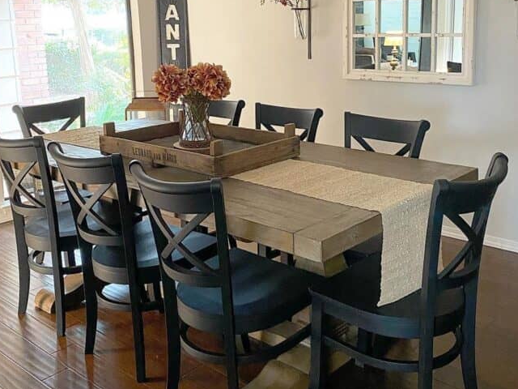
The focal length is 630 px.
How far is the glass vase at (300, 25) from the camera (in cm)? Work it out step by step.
Edges: (301, 8), (301, 39)
Physical span ≈ 22.9 cm
Apparent span = 39 − 8 = 31 px
Distance from the camera = focal length × physical span ÷ apparent span = 630 × 22.9 ÷ 31 = 465.4 cm
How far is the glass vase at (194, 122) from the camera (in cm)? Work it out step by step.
Edges: (198, 95), (193, 150)
Physical span ≈ 23.8 cm
Apparent span = √((198 − 193)² + (150 − 95)²) = 55 px
Distance from the camera = focal length × physical span ÷ apparent span = 630 × 23.8 ÷ 55 = 272.6 cm
